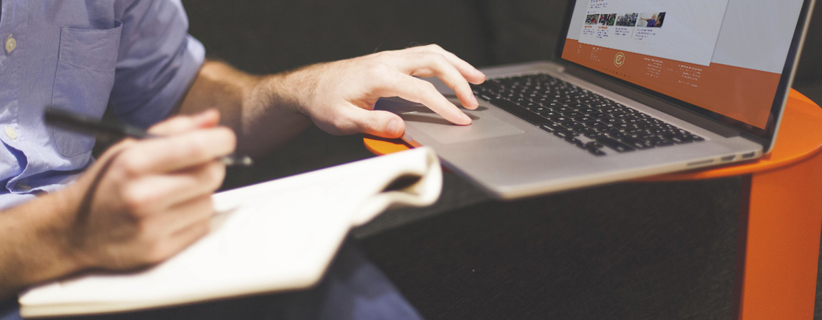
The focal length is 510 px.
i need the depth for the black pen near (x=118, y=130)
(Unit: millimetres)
Around 296 millimetres.
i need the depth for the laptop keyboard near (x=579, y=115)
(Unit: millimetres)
Around 509 millimetres.
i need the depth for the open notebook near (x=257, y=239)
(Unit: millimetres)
Around 320 millimetres.
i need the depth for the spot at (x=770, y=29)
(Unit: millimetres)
Around 441 millimetres.
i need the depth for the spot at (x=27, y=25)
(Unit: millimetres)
Around 520 millimetres.
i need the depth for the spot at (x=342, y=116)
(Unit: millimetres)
Around 500 millimetres.
